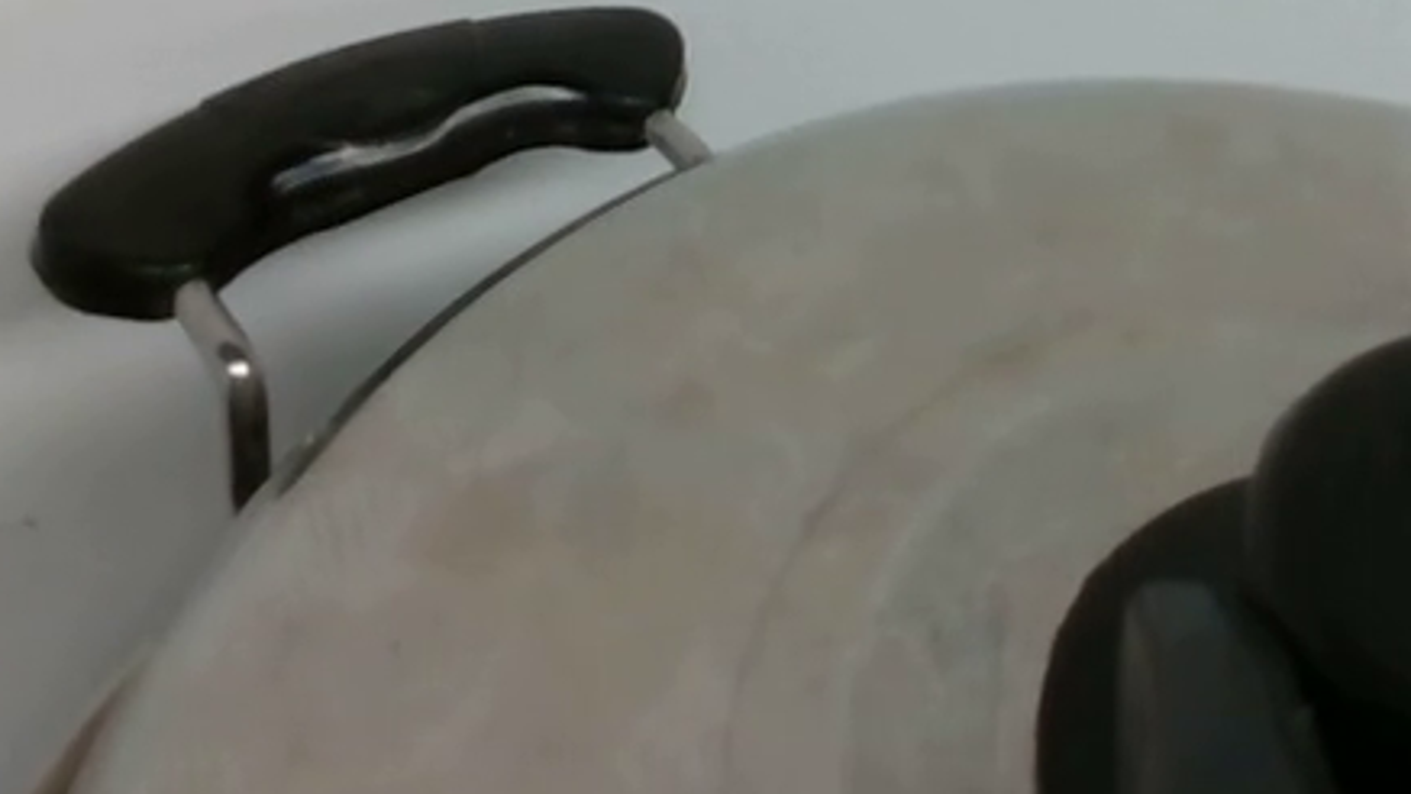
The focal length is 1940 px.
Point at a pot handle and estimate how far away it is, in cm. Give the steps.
Pixel: (363, 127)
Endpoints: (32, 262), (676, 30)
Size in the image = √((676 - 32)² + (262 - 30)²) = 685 px
Actual size ≈ 7.9 cm
Distance from the camera = focal length × actual size / size in the image = 1940 × 7.9 / 685 = 22.4 cm
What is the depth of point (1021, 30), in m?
0.297
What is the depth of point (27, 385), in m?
0.259
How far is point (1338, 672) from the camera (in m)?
0.102
